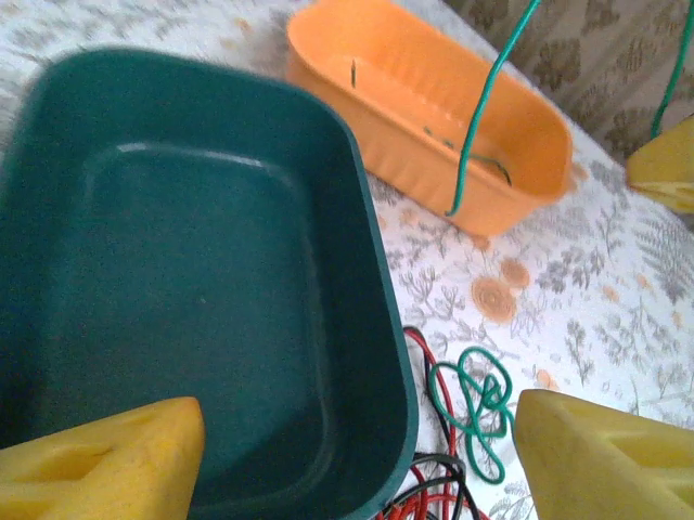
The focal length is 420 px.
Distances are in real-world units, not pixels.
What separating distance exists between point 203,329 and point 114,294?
49 millimetres

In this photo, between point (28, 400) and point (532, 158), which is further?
point (532, 158)

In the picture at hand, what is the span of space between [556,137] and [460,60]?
0.11 metres

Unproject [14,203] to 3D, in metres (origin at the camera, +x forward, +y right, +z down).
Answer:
(0.173, -0.139, -0.024)

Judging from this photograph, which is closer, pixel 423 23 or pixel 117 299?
pixel 117 299

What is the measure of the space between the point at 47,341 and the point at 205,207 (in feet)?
0.37

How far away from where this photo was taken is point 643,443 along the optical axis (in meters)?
0.07

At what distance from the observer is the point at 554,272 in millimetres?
363

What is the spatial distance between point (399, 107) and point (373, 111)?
133 mm

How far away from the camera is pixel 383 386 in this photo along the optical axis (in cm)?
18.9

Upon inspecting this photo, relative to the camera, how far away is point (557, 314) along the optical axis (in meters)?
0.34

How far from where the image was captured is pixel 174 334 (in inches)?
8.56

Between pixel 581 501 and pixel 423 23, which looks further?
pixel 423 23

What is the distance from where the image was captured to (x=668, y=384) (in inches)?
13.33

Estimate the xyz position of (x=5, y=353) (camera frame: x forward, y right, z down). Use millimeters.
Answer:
(169, -139, 38)

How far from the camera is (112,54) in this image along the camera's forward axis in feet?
0.74

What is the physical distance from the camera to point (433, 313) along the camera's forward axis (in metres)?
0.29
